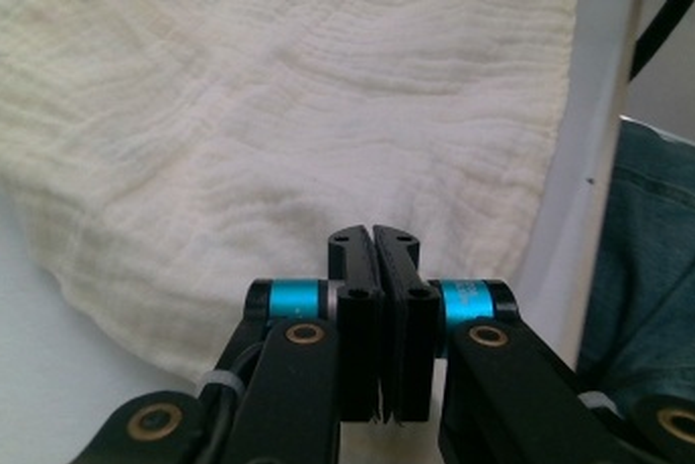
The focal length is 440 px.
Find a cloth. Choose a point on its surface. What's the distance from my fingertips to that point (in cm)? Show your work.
Where the fingertips would meet: pixel (363, 272), depth ≈ 11.4 cm
Cloth: pixel (199, 130), depth ≈ 18.1 cm
Ahead = object depth - fingertip depth = 18.1 - 11.4 = 6.7 cm
Right of the fingertips ≈ -6.2 cm
Down from the fingertips ≈ -5.4 cm
Straight-line distance = sqrt(ahead^2 + right^2 + down^2) = sqrt(6.7^2 + (-6.2)^2 + (-5.4)^2) = 10.6 cm
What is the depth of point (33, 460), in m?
0.116
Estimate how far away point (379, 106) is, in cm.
19.9
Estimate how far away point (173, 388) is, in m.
0.110
